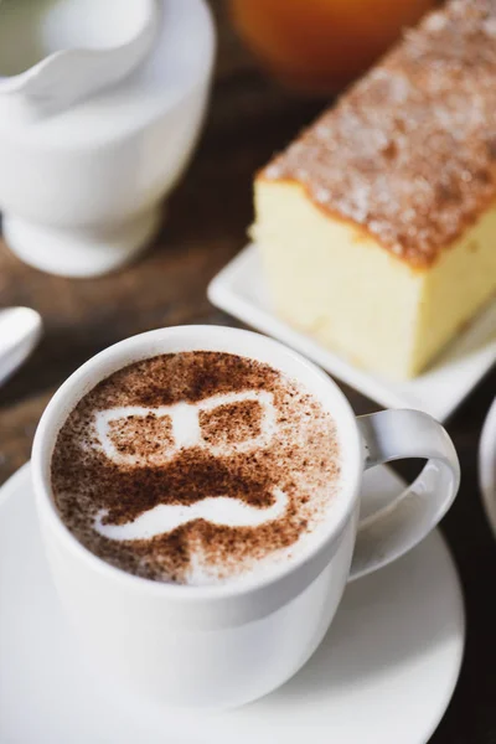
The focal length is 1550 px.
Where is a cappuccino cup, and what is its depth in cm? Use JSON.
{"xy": [263, 583], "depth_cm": 37.7}
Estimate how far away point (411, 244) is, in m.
0.523
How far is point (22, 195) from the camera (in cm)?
55.0
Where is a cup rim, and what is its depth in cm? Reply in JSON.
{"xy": [128, 357], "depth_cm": 42.4}
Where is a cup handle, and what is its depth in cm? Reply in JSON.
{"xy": [413, 499], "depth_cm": 43.3}
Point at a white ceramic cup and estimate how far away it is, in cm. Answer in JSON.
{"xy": [252, 609], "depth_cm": 38.2}
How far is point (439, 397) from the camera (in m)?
0.543
